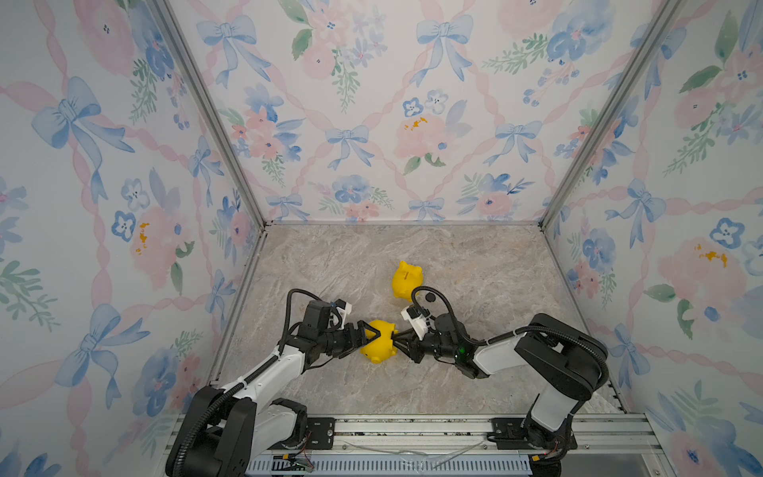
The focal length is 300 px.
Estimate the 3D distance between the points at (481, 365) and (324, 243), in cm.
73.9
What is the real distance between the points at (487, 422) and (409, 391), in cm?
21.8
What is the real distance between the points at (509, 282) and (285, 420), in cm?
82.3
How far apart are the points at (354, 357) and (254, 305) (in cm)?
39.0
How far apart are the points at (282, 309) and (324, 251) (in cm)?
27.5
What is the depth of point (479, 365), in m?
0.671
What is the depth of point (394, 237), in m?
1.193
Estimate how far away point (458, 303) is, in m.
1.006
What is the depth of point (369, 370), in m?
0.864
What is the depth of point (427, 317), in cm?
78.4
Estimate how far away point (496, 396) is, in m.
0.821
